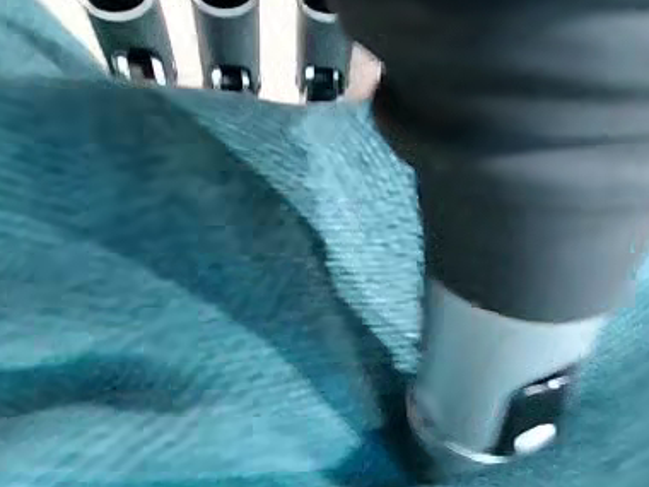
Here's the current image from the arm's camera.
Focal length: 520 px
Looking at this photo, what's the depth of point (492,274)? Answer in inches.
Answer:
3.0
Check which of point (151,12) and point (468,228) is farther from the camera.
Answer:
point (151,12)
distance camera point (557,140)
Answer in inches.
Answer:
2.3
